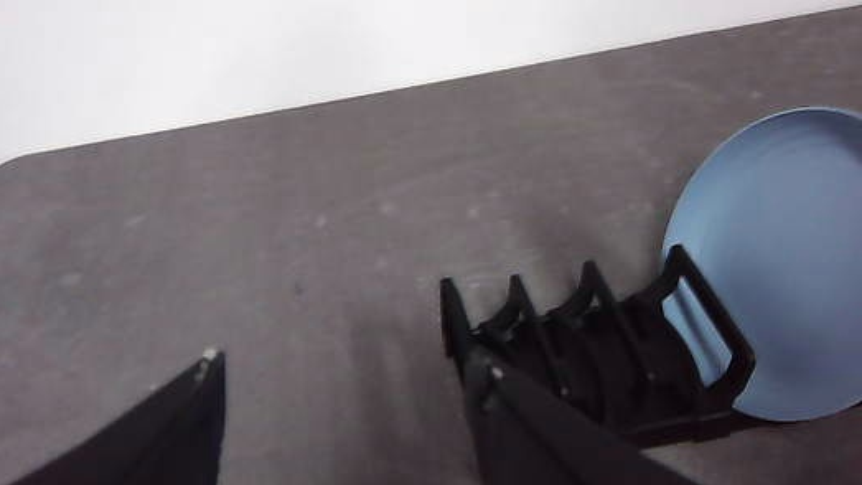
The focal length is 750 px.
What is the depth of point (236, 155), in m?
0.82
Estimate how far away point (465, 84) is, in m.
0.86
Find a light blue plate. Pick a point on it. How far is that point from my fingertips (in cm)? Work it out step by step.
Where the fingertips would meet: pixel (353, 404), depth: about 12.3 cm
Light blue plate: pixel (768, 215), depth: about 53.3 cm
Forward = object depth - fingertip depth = 53.3 - 12.3 = 41.0 cm
Right of the fingertips: about 29.7 cm
Down from the fingertips: about -3.6 cm
Total distance = sqrt(forward^2 + right^2 + down^2) = sqrt(41.0^2 + 29.7^2 + (-3.6)^2) = 50.8 cm
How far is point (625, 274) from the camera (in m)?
0.63
